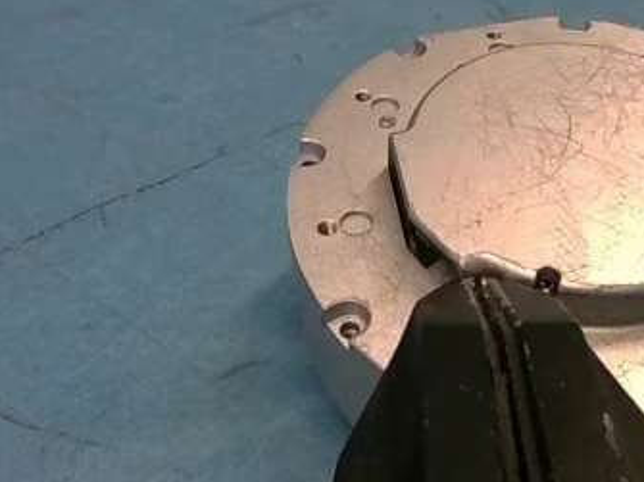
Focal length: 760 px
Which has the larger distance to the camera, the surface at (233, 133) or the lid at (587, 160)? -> surface at (233, 133)
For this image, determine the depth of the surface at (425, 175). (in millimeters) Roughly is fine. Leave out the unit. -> 118
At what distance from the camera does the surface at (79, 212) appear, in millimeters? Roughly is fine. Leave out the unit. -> 176
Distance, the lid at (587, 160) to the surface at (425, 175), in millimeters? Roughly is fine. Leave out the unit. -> 26
